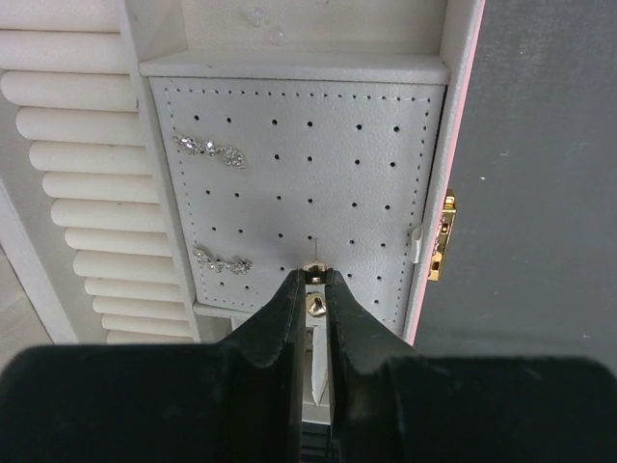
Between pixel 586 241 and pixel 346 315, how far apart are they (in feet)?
0.625

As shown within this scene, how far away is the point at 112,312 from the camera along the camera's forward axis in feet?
0.657

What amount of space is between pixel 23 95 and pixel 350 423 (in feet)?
0.537

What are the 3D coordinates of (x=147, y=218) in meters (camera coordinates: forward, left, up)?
(0.164, 0.072, 0.006)

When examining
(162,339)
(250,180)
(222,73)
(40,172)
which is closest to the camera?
(222,73)

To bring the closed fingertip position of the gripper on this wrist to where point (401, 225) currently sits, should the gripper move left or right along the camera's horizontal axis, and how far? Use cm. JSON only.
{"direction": "right", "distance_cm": 3.1}

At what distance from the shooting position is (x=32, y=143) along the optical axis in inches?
6.06

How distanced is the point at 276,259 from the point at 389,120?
7.2 centimetres

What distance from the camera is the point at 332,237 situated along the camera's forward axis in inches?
5.74

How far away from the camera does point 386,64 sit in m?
0.118

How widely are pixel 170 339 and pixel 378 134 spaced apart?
6.30 inches

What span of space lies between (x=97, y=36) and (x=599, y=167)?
23.3 cm

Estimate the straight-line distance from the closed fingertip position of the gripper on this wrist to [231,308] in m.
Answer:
0.049

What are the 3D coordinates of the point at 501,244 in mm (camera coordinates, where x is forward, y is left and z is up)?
(224, -112, -7)

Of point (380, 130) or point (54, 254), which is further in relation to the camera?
point (54, 254)

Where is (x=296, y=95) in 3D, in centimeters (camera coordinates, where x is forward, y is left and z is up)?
(12.0, 0.5, 4.3)

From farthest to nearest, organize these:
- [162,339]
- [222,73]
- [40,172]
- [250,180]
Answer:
1. [162,339]
2. [40,172]
3. [250,180]
4. [222,73]

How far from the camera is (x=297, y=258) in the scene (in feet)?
0.504

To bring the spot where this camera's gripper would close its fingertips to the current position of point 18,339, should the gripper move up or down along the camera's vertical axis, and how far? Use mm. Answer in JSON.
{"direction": "down", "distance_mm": 33}

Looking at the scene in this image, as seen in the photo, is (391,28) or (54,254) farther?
(54,254)

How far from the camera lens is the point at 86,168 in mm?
155

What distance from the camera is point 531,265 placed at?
22.8cm

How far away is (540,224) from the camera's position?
213 mm

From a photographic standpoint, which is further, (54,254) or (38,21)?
(54,254)

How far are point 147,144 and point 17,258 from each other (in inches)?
3.75

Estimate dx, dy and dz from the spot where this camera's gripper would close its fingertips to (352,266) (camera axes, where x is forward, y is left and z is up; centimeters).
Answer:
(0.2, -1.5, 0.5)

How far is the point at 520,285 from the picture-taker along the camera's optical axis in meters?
0.237
